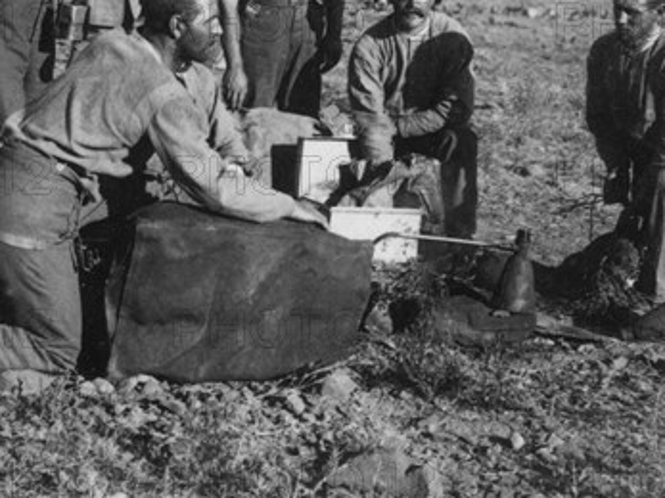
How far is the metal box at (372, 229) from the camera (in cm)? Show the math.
Endpoints: (329, 231), (421, 234)
Actual size ≈ 39.0 cm
Size in the image = √((421 - 329)² + (234 - 231)²) = 92 px
Focal length ≈ 1350 px
Distance from the camera = focal length · actual size / size in the image = 1350 · 39.0 / 92 = 572.3 cm
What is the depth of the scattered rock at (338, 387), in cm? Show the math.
Endpoints: (320, 387), (357, 387)
Actual size ≈ 12.9 cm
Size in the image = 357 - 320 = 37 px
Distance from the camera = focal length · actual size / size in the image = 1350 · 12.9 / 37 = 470.7 cm
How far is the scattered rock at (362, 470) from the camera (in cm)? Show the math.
Endpoints: (327, 477), (405, 481)
Actual size ≈ 24.1 cm
Size in the image = √((405 - 327)² + (481 - 477)²) = 78 px
Distance from the camera = focal length · actual size / size in the image = 1350 · 24.1 / 78 = 417.1 cm
